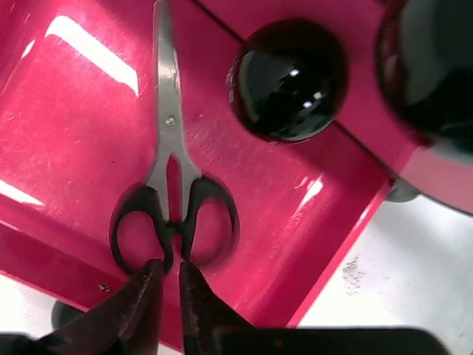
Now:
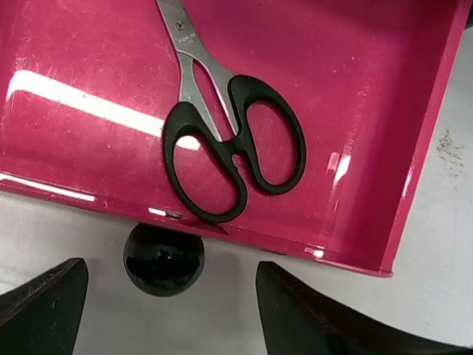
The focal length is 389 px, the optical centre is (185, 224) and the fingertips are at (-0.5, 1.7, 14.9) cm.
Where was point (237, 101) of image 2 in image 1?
[195, 196]
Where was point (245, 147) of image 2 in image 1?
[186, 230]
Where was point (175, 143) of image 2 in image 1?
[124, 215]
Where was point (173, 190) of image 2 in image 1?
[112, 251]
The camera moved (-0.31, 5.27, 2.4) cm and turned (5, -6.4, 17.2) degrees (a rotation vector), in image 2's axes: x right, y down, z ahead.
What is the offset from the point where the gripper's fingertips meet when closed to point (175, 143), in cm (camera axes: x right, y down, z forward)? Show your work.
Same point in image 1: (124, 215)
Lens distortion: small
With the camera's turn undone = (124, 215) rotated by (-5, 6.4, -17.2) degrees = (172, 260)
Disparity in y = 260 − 143 = 117 px
Pixels from centre = 260 − 224 = 36 px
Depth = (focal length × move down − pixels from centre × move ahead) ÷ disparity = (389 × 5.27 − 36 × 2.4) ÷ 117 = (2050.03 − 86.4) ÷ 117 = 1963.63 ÷ 117 = 16.8 cm
Right of the camera = (x − centre x) × depth ÷ focal length = (175 − 185) × 16.8 ÷ 389 = -0.4 cm
Down from the camera = (y − centre y) × depth ÷ focal length = (143 − 224) × 16.8 ÷ 389 = -3.5 cm
Offset = (right, down, depth) − fingertips = (-0.4, -3.5, 16.8) − (-0.5, 1.7, 14.9) = (0.1, -5.2, 1.9) cm
Between the fingers? no
